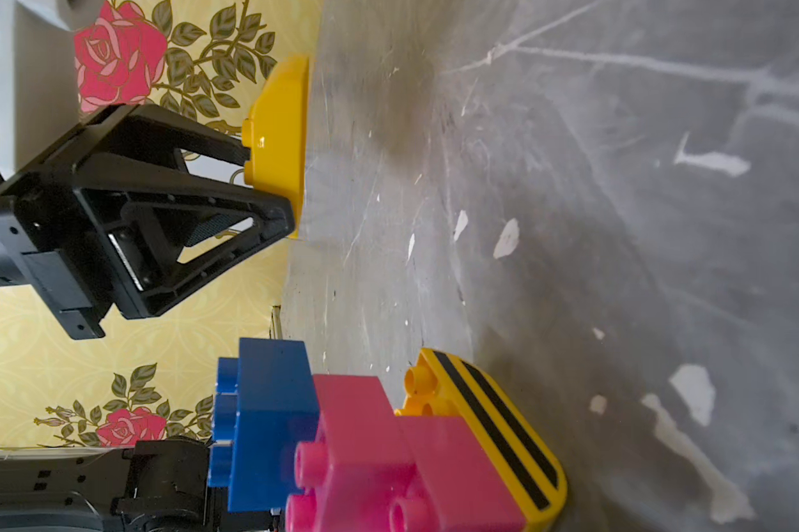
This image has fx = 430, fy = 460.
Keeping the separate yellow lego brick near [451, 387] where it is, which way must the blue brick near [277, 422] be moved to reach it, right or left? right
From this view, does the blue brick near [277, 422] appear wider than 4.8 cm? No
